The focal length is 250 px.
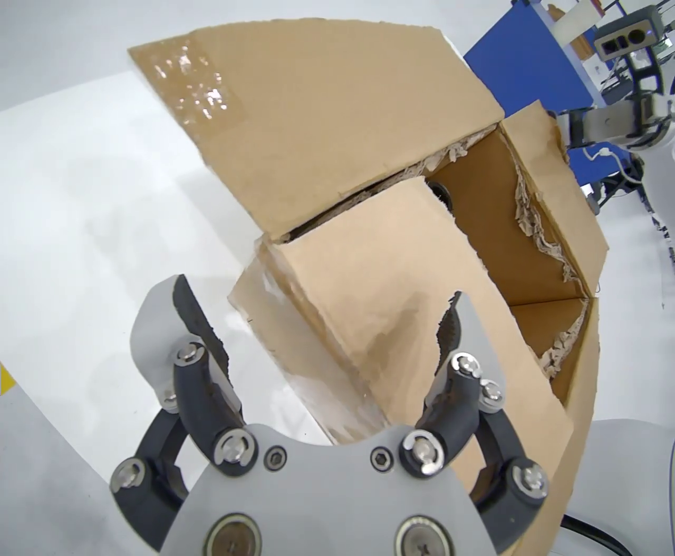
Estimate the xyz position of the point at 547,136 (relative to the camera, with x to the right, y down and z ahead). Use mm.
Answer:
(281, -187, 300)

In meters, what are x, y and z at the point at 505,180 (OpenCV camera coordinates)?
(0.205, -0.117, 0.280)

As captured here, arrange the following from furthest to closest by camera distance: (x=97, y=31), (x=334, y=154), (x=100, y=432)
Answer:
(x=97, y=31) > (x=100, y=432) > (x=334, y=154)

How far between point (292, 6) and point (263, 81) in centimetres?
50.5

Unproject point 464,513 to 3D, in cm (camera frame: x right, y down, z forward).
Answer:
(2.8, 4.6, 4.7)

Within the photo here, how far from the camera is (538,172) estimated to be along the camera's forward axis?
0.27 m

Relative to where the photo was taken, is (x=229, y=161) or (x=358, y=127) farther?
(x=358, y=127)

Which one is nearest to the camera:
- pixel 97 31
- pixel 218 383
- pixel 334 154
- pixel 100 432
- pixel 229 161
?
pixel 218 383

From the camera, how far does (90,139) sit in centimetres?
22.2

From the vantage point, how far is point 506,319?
16.2 cm

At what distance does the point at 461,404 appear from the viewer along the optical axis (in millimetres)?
70

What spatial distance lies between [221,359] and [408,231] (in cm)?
11.6

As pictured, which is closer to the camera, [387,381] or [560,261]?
[387,381]

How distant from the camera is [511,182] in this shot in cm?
27.6

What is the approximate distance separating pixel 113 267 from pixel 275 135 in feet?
0.63

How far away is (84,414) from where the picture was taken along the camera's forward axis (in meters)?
0.18

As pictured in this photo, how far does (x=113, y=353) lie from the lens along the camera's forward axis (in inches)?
7.82

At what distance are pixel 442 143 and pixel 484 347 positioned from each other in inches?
6.29

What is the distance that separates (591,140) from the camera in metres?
0.28

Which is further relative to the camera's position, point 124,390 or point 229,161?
point 124,390

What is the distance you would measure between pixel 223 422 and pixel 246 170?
9.8 centimetres

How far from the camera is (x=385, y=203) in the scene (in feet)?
0.48

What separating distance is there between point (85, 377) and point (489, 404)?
0.875 ft
